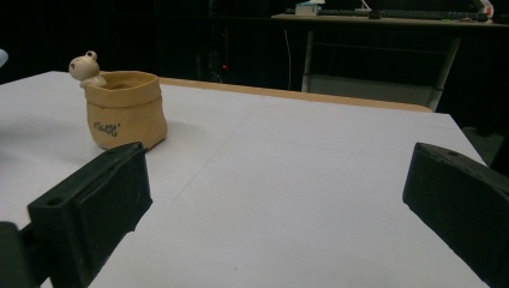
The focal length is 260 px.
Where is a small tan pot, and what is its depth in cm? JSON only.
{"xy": [125, 108], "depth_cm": 26.3}
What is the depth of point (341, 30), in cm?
102.0
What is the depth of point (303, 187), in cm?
24.1
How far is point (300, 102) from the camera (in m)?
0.433
